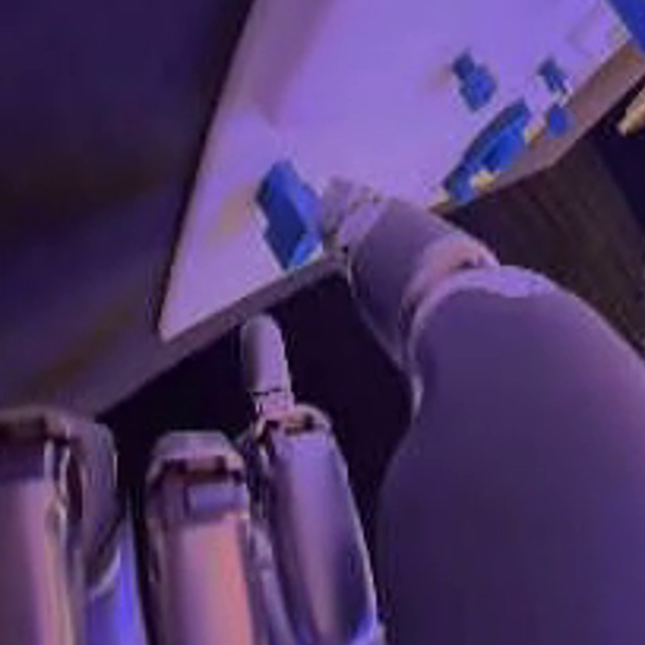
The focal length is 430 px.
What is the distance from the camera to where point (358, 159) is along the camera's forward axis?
0.609 ft

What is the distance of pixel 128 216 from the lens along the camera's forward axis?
0.120 meters

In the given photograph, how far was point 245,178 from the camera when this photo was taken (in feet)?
0.454

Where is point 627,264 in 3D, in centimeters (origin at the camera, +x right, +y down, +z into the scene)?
(143.4, -26.7, 169.8)

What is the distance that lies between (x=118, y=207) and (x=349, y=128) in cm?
8.0

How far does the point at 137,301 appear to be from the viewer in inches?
6.29

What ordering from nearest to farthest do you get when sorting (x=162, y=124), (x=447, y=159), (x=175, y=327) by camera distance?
(x=162, y=124), (x=175, y=327), (x=447, y=159)

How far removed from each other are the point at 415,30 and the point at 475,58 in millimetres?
58

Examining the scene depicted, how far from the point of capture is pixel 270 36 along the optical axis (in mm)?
92

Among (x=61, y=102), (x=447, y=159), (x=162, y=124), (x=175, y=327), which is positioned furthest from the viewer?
(x=447, y=159)

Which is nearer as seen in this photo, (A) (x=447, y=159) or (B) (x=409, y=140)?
(B) (x=409, y=140)

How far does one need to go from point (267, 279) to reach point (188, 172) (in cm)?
12.0

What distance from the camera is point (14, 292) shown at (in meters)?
0.104

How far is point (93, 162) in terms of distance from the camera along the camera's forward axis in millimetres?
96

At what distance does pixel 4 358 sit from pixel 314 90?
114 mm

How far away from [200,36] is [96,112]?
0.027 m

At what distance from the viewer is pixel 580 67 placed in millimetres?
291

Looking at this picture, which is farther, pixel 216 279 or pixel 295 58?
pixel 216 279

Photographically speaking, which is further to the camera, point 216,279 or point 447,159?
point 447,159

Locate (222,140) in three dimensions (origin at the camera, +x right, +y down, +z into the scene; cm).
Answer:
(-2.8, -4.0, 11.3)

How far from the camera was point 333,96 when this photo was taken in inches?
4.42

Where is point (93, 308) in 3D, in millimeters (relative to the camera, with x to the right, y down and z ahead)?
(-81, -6, 141)

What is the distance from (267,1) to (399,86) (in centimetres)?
5.9
